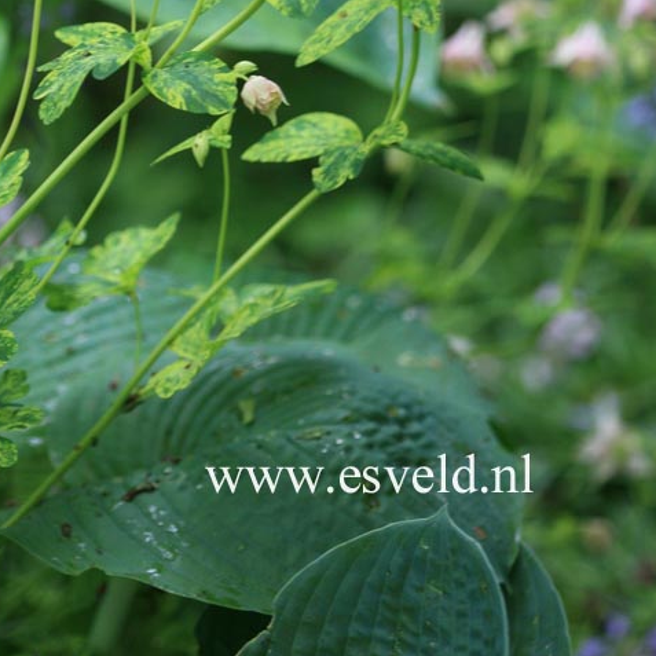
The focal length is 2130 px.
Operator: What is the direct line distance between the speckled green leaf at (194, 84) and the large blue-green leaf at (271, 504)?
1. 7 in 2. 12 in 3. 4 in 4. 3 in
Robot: 1. 7 in
